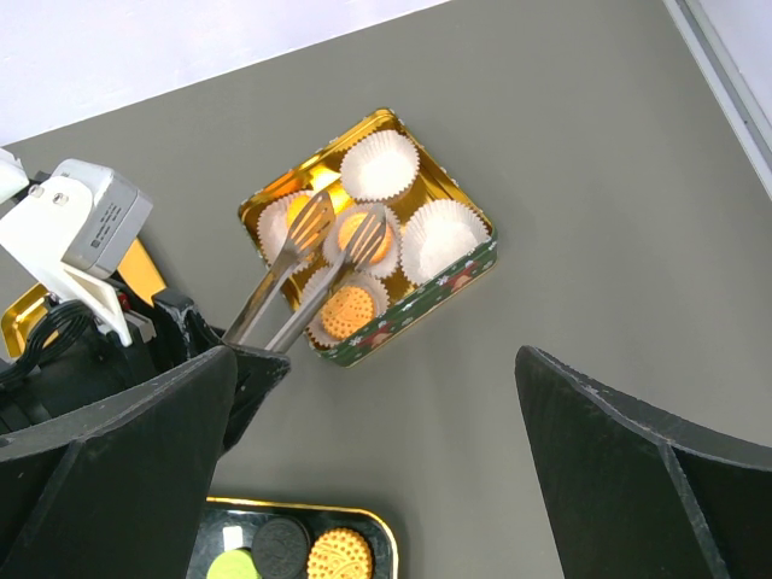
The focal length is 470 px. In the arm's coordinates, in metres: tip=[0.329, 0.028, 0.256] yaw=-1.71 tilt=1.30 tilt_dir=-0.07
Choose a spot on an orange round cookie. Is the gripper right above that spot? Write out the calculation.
Orange round cookie: at (341, 555)
Spot straight below the gripper: (455, 443)
Error right in the picture ≈ -0.085 m
Error up in the picture ≈ -0.078 m
Picture right, in the arm's axes = (cos(yaw), sin(yaw)) = (cos(-1.71), sin(-1.71)) = (-0.139, -0.990)
Picture up, in the arm's axes = (-sin(yaw), cos(yaw)) = (0.990, -0.139)
Move = error right × picture right + error up × picture up = -0.085 × (-0.139, -0.990) + (-0.078) × (0.990, -0.139) = (-0.065, 0.095) m
Goal = tip + move = (0.329, 0.028) + (-0.065, 0.095) = (0.264, 0.123) m
Distance to move = √((-0.065)² + 0.095²) = 0.115 m
Lined up (within 0.02 m)? 0.115 ≥ 0.02, so no
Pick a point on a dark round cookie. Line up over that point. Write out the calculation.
Dark round cookie: at (280, 545)
Spot straight below the gripper: (455, 443)
Error right in the picture ≈ -0.133 m
Error up in the picture ≈ -0.072 m
Picture right, in the arm's axes = (cos(yaw), sin(yaw)) = (cos(-1.71), sin(-1.71)) = (-0.139, -0.990)
Picture up, in the arm's axes = (-sin(yaw), cos(yaw)) = (0.990, -0.139)
Move = error right × picture right + error up × picture up = -0.133 × (-0.139, -0.990) + (-0.072) × (0.990, -0.139) = (-0.053, 0.142) m
Goal = tip + move = (0.329, 0.028) + (-0.053, 0.142) = (0.276, 0.170) m
Distance to move = √((-0.053)² + 0.142²) = 0.152 m
Lined up before moving (within 0.02 m)? 0.152 ≥ 0.02, so no
